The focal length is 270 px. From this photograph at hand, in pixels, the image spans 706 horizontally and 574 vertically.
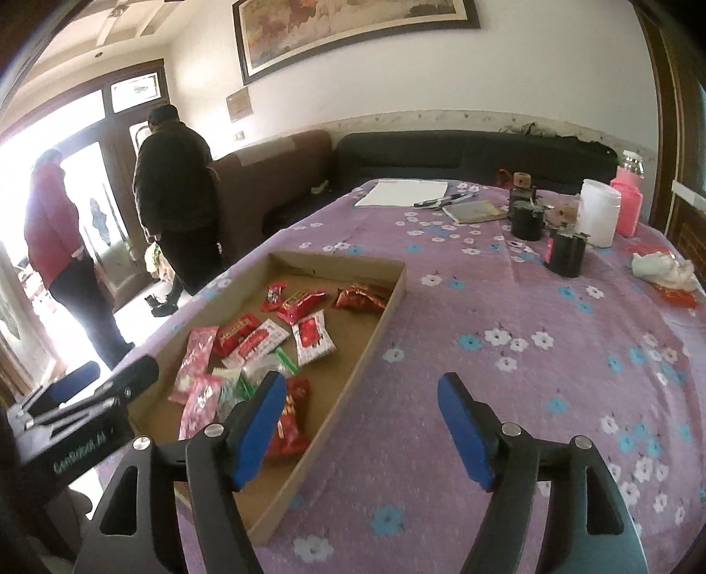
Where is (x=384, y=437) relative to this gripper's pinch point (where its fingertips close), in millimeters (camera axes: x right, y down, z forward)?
(17, 61, 52)

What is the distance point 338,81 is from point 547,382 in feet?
6.67

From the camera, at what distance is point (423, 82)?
1.21 m

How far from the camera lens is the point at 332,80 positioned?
1.41 meters

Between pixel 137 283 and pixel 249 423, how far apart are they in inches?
126.18

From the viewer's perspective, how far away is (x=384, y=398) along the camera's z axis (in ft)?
0.69

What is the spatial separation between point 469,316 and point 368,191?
1.588ft

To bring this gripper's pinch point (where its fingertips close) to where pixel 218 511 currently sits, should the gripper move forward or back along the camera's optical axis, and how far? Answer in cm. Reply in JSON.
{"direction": "back", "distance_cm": 8.7}

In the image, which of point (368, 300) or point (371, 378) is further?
point (368, 300)

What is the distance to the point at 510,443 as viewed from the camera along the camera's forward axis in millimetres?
64

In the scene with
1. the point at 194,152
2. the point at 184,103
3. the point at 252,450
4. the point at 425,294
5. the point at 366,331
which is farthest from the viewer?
the point at 184,103

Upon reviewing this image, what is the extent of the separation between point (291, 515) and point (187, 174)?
1298 millimetres

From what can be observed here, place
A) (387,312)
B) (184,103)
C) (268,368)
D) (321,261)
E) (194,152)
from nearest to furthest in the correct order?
(268,368), (387,312), (321,261), (194,152), (184,103)

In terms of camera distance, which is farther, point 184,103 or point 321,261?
point 184,103

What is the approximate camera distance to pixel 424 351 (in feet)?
0.79

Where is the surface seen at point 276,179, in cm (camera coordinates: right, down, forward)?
(-46.1, -68.8, 134.9)

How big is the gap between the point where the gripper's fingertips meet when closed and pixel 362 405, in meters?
0.09

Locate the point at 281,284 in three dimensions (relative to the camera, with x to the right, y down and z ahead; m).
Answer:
(-0.098, -0.024, 0.331)

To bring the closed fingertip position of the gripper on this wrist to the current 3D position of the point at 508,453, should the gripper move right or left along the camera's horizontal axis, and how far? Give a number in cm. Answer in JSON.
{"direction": "right", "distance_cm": 4.2}

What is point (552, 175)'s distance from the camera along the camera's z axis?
1037mm

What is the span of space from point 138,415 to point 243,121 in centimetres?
257.8

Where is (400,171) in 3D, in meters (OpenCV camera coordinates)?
(0.232, -0.759, 1.414)

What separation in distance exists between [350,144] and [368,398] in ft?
5.56

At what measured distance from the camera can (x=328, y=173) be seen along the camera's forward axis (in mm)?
1663

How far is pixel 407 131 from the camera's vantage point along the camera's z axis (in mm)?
1391

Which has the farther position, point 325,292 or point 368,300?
point 325,292

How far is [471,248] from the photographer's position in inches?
14.46
